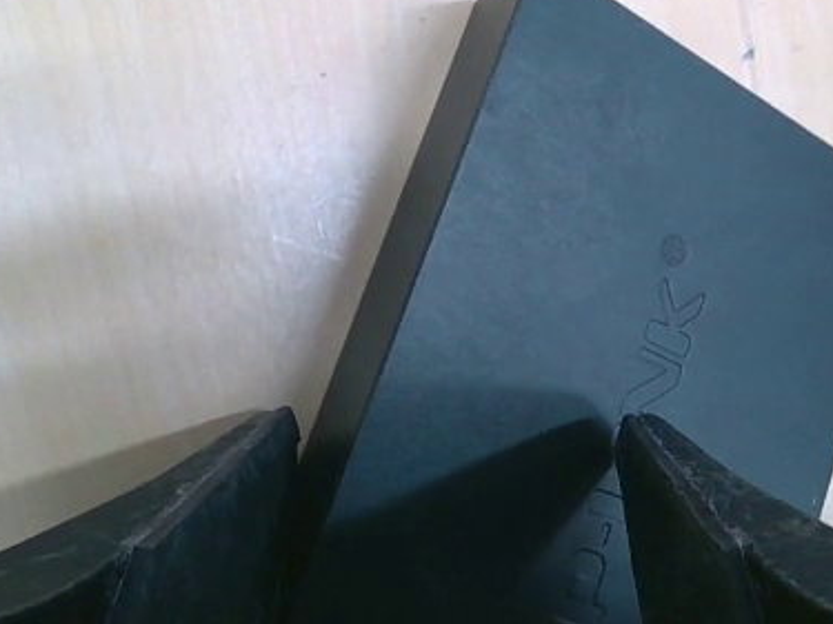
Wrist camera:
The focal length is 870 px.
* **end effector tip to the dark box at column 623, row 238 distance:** 1.7 inches
